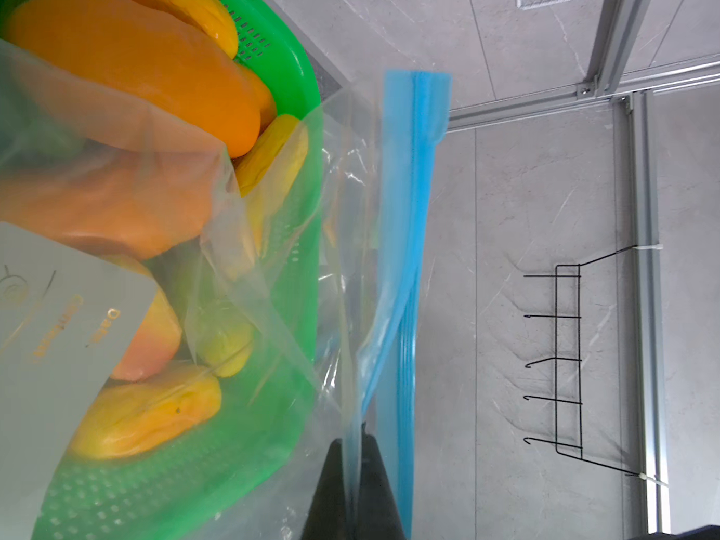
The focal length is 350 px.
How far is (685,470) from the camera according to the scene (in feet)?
2.025

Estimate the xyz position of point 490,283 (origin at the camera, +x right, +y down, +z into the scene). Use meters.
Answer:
(0.287, 0.027, 0.776)

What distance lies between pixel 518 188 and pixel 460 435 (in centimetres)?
52.7

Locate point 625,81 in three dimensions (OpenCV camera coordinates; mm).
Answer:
(484, -324, 641)

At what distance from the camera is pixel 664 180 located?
0.639 metres

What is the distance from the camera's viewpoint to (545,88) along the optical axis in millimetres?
693

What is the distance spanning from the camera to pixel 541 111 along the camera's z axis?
2.384 ft

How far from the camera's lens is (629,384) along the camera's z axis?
25.91 inches

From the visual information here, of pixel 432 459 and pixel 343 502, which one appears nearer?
pixel 343 502

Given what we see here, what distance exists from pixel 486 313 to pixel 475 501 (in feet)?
1.263

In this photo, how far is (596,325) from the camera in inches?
26.93

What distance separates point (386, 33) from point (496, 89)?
282 millimetres

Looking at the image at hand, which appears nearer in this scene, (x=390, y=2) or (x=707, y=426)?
(x=390, y=2)

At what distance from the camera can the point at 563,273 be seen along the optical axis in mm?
713

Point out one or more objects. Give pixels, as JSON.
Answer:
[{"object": "blue zipper strip", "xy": [408, 208]}]

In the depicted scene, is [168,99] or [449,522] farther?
[449,522]

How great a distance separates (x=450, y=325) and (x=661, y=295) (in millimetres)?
381

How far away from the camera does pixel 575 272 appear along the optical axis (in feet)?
2.308
